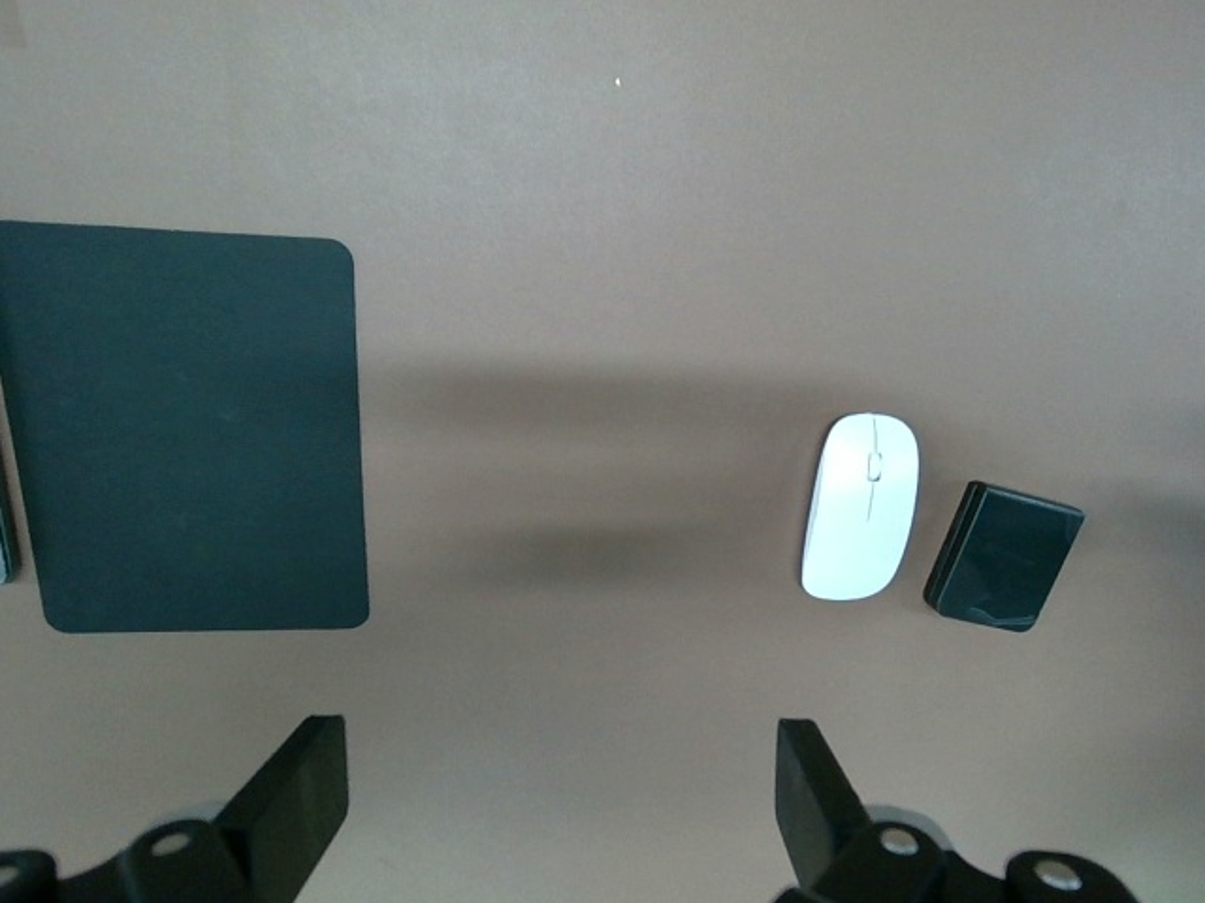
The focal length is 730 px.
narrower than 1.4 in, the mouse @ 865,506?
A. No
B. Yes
A

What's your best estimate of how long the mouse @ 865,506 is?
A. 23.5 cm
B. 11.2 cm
B

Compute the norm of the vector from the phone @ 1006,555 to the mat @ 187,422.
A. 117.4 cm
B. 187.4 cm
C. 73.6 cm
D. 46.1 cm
D

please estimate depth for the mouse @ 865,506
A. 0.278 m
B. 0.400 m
B

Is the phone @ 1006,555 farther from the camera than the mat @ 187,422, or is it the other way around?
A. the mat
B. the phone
B

